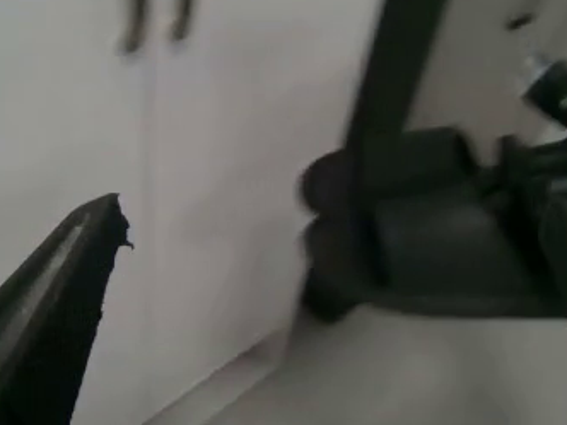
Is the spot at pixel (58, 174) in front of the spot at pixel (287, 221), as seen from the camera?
yep
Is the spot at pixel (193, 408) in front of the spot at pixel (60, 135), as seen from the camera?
nope
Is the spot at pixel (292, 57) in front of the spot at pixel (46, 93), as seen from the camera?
nope
